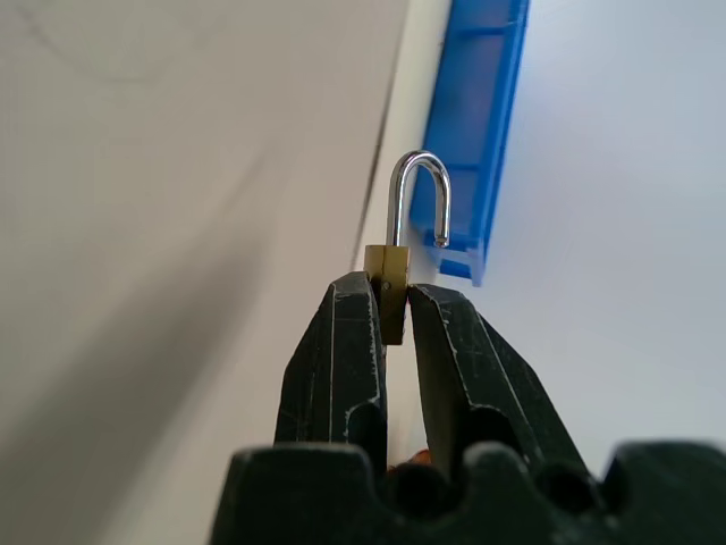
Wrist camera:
How far back from the lens is the padlock at (x=395, y=283) in m?
Answer:
~0.105 metres.
Camera-to-pixel (x=70, y=93) range in m?
Answer:
~0.080 metres.
Which of these two is further from the camera: pixel (x=26, y=260), pixel (x=151, y=199)?
Answer:
Pixel (x=151, y=199).
how far away is pixel (x=96, y=100) from the camera in this shot
[m]
Answer:
~0.085 metres.
From this vantage point, how far off is pixel (x=538, y=403) in m?
Answer:
~0.064 metres.
